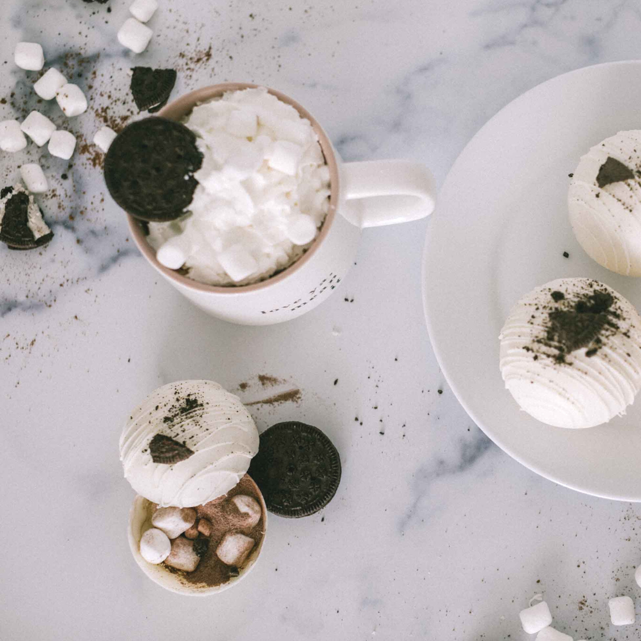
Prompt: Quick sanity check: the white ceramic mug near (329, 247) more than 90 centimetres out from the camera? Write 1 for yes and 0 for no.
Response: 0

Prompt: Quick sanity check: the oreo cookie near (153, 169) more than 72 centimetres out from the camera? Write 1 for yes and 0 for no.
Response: 0

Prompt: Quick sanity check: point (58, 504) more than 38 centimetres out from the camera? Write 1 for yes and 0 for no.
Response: 1

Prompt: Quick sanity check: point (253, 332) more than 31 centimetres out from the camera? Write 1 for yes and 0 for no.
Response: 1

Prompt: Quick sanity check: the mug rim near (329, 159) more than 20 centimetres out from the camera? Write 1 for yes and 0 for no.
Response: 1

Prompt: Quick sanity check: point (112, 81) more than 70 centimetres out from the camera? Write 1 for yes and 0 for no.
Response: 0

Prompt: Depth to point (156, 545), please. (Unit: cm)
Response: around 50.6 centimetres

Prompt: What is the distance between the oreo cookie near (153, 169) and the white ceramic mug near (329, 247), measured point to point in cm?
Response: around 8.5 centimetres

